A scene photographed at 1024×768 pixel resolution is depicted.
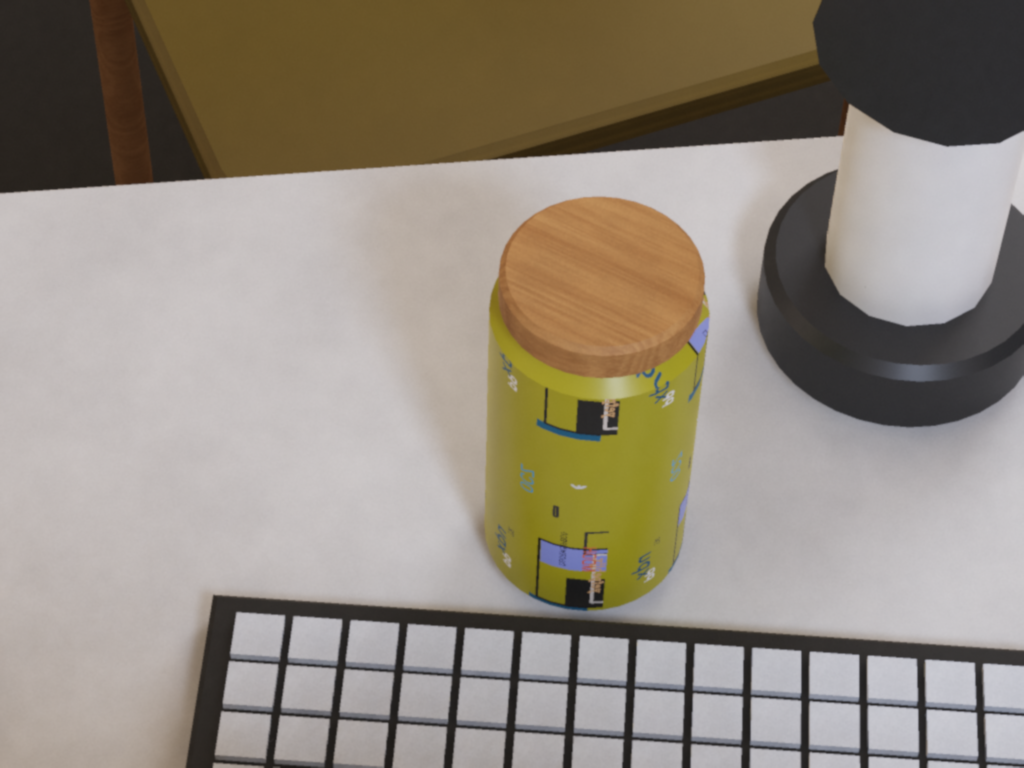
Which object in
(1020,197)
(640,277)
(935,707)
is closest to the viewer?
(640,277)

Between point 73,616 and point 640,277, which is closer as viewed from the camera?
point 640,277

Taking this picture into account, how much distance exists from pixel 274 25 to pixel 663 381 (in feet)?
2.721

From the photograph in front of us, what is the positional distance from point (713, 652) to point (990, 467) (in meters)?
0.137

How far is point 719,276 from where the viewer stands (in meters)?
1.032

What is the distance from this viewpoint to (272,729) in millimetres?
895

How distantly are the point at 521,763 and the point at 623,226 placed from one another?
17.5cm

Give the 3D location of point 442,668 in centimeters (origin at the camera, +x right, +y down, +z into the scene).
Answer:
(-2.3, 9.3, 90.7)

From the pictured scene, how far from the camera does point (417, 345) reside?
1.009 meters

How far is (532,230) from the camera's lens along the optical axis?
853 millimetres

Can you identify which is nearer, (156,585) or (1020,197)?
(156,585)

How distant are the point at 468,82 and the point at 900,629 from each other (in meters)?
0.726

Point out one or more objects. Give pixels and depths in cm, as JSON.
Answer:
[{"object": "jar", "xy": [593, 401], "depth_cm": 84.1}]

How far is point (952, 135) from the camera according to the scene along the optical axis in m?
0.876

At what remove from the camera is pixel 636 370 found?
2.741ft

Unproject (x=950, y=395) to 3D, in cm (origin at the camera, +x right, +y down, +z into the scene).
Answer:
(15.4, 0.4, 97.4)

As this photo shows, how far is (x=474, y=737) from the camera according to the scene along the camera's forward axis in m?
0.891

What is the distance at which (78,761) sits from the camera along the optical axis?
35.52 inches
